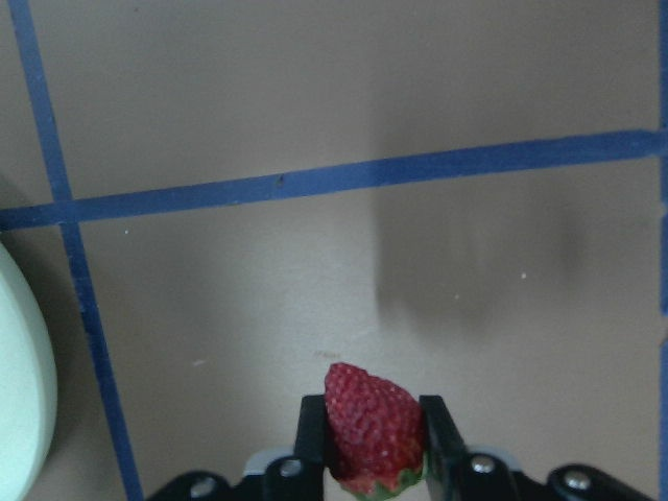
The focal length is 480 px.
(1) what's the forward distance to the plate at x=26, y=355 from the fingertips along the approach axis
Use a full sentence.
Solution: Along where the gripper points, the separation between its tips and the plate at x=26, y=355 is 56 millimeters.
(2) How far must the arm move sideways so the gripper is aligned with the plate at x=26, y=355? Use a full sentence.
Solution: Compared with the fingertips, the plate at x=26, y=355 sits off to the side by 152 millimeters left.
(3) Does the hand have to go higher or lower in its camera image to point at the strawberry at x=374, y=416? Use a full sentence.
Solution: In the camera picture, the jaws need to travel toward the strawberry at x=374, y=416 by going up.
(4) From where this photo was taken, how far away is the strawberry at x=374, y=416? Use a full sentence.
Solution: The picture puts the strawberry at x=374, y=416 at a depth of 136 millimeters.
